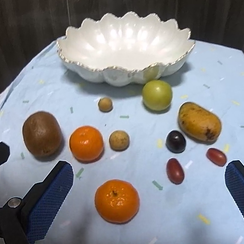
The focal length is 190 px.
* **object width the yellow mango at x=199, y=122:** 0.05 meters
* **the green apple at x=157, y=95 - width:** 0.05 meters
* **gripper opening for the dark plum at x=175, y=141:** 0.03 meters
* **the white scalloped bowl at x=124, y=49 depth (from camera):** 0.44 meters
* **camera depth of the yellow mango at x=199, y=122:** 0.25 meters
